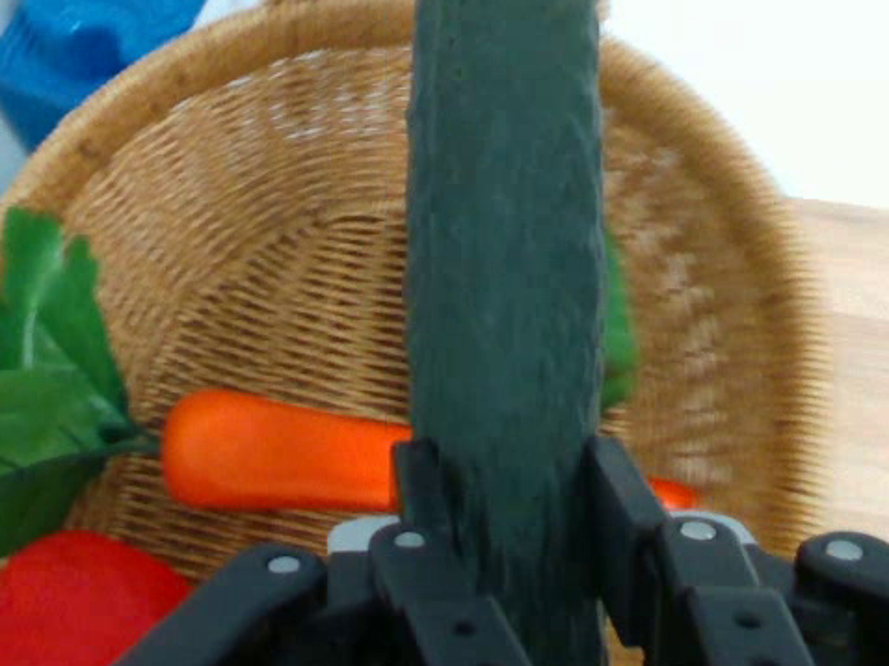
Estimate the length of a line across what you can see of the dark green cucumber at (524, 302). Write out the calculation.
Physical size ~ 3.0 cm
Edges: (408, 302), (603, 302)
Size in the image = 603 - 408 = 195 px
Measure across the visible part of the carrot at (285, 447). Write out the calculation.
Physical size ~ 3.6 cm
Edges: (280, 509), (289, 403)
Size in the image = sqrt((289 - 280)**2 + (509 - 403)**2) = 106 px
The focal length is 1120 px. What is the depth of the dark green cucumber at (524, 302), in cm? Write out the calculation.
Distance = focal length * physical size / size in the image = 1120 * 3.0 / 195 = 17.2 cm
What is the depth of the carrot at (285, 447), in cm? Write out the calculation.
Distance = focal length * physical size / size in the image = 1120 * 3.6 / 106 = 38.0 cm
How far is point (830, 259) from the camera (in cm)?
42.0
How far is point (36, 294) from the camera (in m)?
0.36
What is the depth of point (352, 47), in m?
0.40
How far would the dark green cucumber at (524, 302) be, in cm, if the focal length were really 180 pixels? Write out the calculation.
Distance = focal length * physical size / size in the image = 180 * 3.0 / 195 = 2.8 cm
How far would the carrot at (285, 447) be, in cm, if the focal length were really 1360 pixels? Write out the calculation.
Distance = focal length * physical size / size in the image = 1360 * 3.6 / 106 = 46.2 cm
